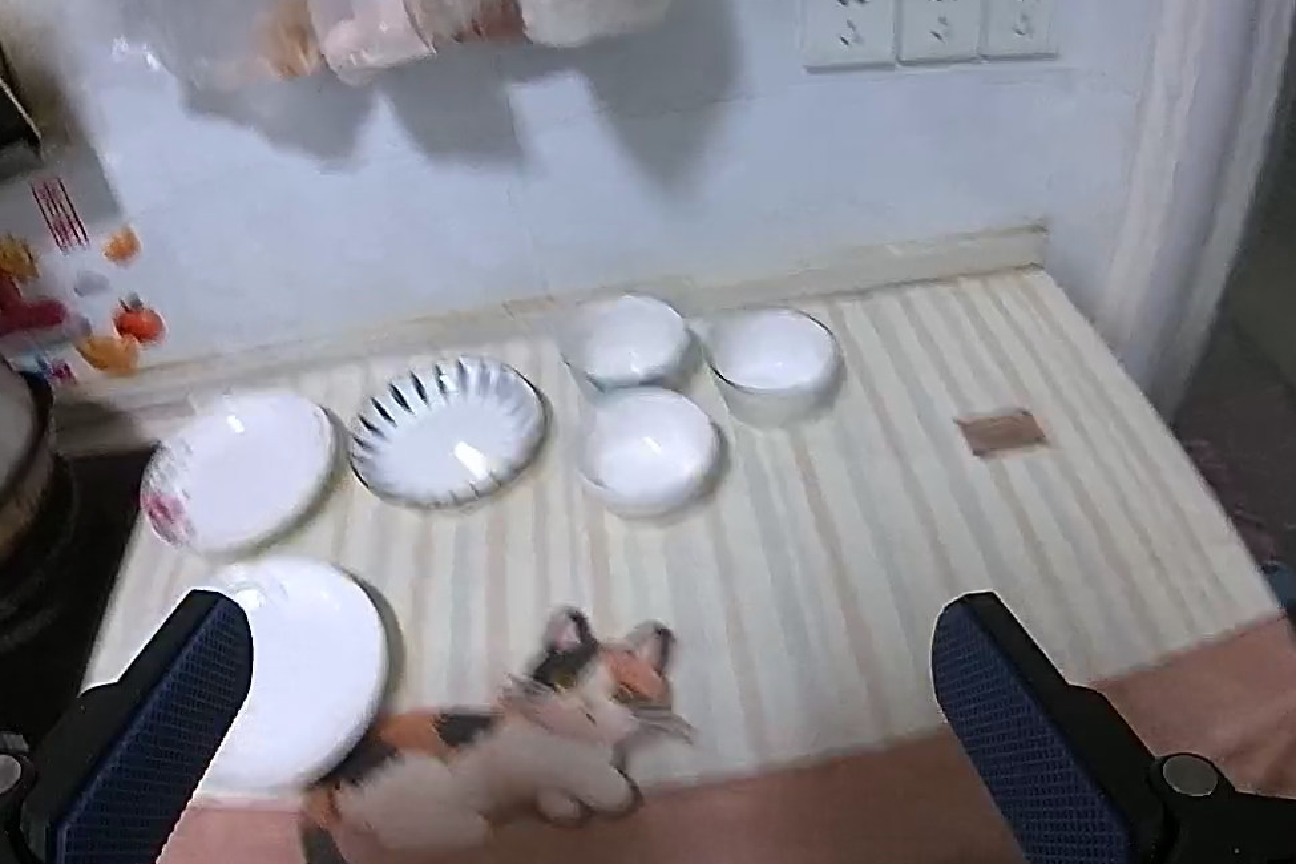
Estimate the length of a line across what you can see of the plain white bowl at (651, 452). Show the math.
True span ~ 11.1 cm
Edges: (600, 497), (695, 402)
Apparent span = sqrt((695 - 600)**2 + (497 - 402)**2) = 134 px
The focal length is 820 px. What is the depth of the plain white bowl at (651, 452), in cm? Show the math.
Depth = focal length * true span / apparent span = 820 * 11.1 / 134 = 67.9 cm
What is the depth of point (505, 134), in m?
0.709
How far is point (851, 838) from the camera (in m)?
0.433
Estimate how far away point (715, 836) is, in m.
0.450
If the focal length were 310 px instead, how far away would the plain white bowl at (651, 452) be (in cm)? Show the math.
Depth = focal length * true span / apparent span = 310 * 11.1 / 134 = 25.7 cm
